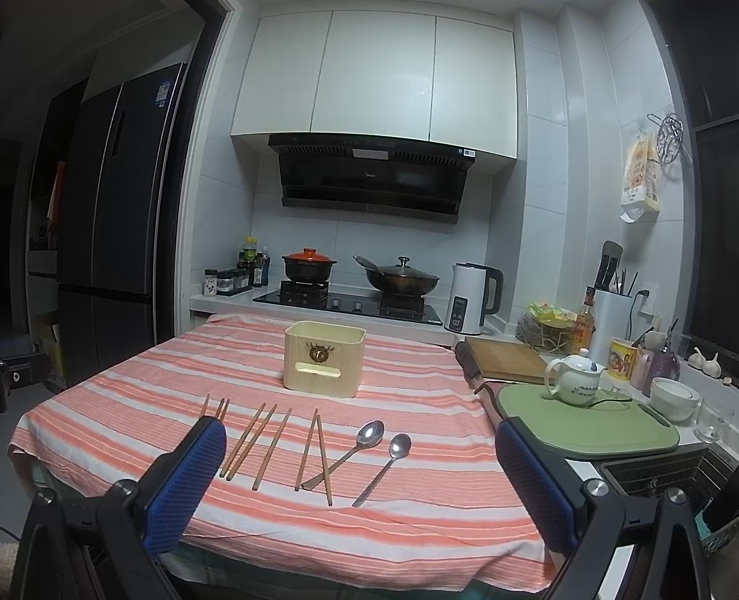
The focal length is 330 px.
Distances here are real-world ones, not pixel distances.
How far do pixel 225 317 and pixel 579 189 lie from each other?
139.7 cm

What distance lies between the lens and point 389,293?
4.480ft

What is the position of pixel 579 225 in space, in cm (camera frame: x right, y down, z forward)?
(77.0, -28.5, 100.4)

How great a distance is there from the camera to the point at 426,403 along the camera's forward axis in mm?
675

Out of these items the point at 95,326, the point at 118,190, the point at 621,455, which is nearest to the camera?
the point at 621,455

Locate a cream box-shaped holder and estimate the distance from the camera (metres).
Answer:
[323, 359], 0.653 metres

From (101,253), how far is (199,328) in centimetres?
76.9

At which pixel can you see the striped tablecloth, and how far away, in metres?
[418,378], 0.812 metres

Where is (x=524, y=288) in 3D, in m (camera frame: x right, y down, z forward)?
(0.595, -0.051, 1.166)

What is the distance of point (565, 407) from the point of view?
20.97 inches

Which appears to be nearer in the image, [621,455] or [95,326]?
[621,455]

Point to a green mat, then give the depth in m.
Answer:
[584, 421], 0.470 m

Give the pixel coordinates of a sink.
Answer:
(685, 479)

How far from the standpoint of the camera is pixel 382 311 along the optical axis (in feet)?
4.359

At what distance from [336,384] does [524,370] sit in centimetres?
45.2

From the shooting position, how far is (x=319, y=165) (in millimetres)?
1454

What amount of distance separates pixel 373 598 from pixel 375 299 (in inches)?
53.72

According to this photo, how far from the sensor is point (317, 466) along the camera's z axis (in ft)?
1.415

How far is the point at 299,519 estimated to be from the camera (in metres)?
0.313

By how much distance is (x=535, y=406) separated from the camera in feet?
1.755

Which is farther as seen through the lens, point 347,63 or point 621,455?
point 347,63
